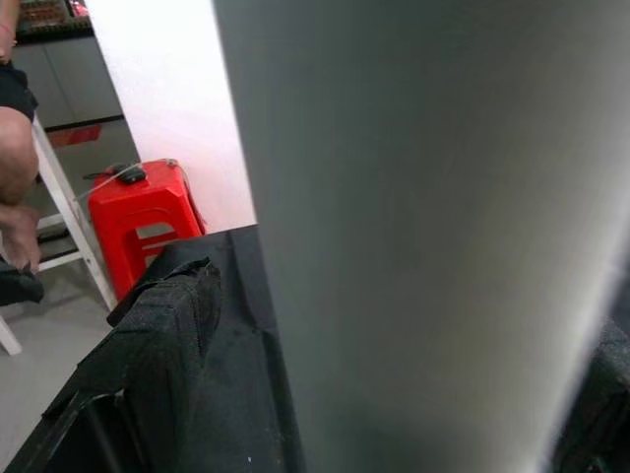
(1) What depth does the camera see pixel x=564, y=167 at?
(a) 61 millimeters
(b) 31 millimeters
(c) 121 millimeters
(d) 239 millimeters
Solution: a
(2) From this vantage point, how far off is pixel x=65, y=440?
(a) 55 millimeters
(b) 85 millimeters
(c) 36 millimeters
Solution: a
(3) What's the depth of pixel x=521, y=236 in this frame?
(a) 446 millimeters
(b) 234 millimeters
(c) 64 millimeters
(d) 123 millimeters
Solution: c
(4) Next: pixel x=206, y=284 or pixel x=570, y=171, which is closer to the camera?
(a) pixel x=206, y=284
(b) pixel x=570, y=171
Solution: b
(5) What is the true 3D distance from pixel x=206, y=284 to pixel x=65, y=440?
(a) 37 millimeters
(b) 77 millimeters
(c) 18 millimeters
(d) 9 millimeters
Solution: a
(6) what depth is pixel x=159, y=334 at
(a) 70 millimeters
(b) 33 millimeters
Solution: a
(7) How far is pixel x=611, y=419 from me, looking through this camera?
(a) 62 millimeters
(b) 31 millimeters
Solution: a
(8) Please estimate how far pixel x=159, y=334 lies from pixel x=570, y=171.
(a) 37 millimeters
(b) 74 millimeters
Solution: b
